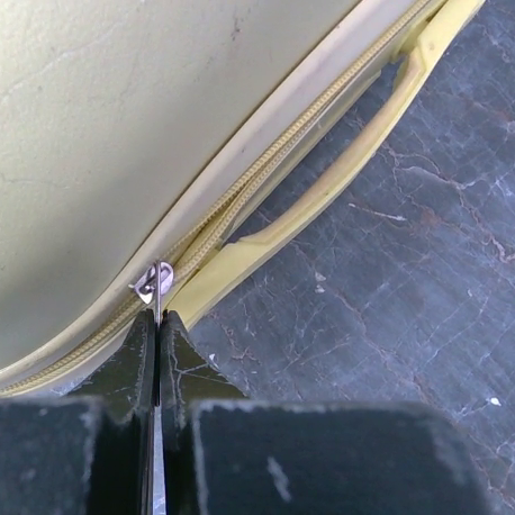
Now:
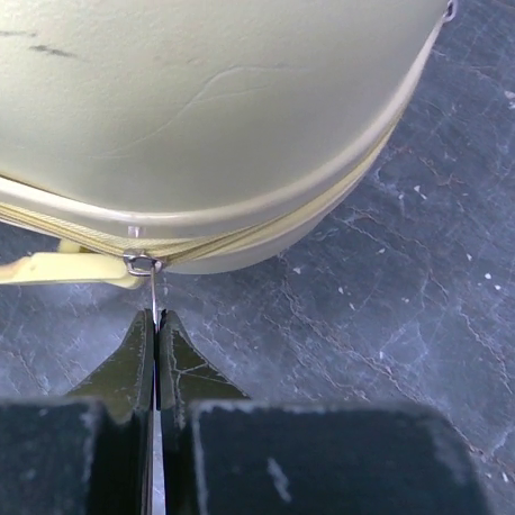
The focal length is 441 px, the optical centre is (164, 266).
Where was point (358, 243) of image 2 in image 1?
hidden
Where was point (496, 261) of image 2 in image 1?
hidden
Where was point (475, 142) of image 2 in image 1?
[276, 319]
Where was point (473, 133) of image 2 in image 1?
[277, 310]
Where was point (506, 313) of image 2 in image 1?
hidden
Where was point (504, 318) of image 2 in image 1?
hidden
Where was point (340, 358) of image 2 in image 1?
out of view
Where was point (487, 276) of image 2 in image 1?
hidden
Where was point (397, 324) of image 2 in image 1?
hidden
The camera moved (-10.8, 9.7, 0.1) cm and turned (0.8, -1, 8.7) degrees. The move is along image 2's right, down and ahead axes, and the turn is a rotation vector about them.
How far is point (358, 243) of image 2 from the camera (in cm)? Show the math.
Same point in image 1: hidden, so can't triangulate
Estimated depth ~ 25.4 cm
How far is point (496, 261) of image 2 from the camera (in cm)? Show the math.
Same point in image 1: hidden, so can't triangulate
Estimated depth ~ 23.9 cm
